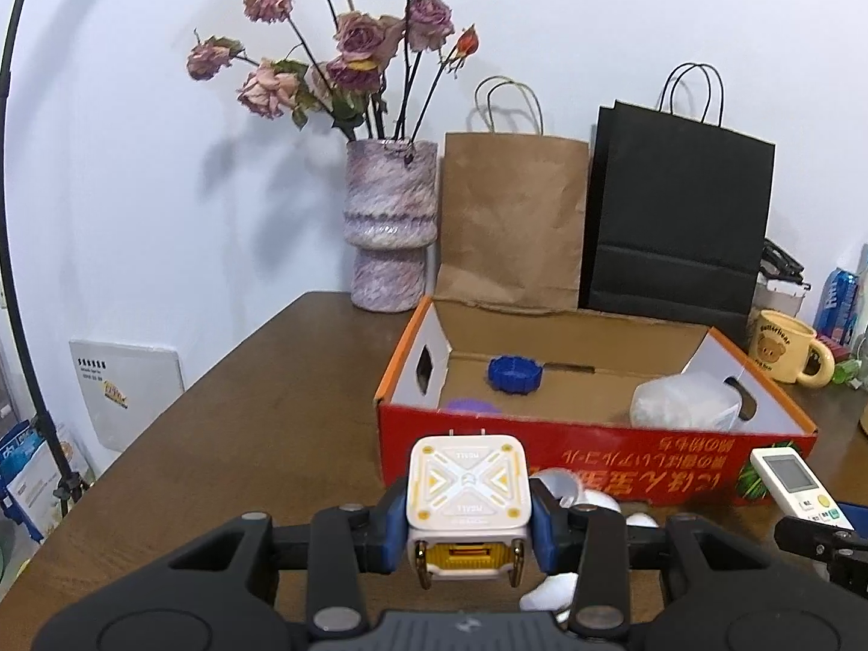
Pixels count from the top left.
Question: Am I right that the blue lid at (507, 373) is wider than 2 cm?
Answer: Yes

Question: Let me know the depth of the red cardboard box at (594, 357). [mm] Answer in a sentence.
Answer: The camera sees the red cardboard box at (594, 357) at a depth of 485 mm.

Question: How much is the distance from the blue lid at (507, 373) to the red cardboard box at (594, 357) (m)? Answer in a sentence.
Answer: Taking depth into account, the blue lid at (507, 373) and the red cardboard box at (594, 357) are 0.120 m apart.

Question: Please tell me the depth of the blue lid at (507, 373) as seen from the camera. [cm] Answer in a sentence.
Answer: The camera sees the blue lid at (507, 373) at a depth of 42.4 cm.

